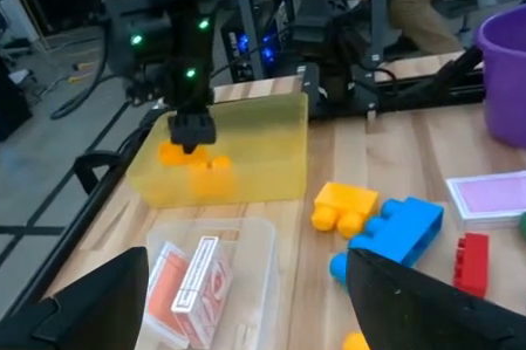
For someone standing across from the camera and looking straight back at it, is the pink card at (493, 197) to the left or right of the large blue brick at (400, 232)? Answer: Left
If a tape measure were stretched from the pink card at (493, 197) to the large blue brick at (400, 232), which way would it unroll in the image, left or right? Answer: Left
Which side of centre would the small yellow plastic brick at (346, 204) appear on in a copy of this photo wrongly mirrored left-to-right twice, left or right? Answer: Right
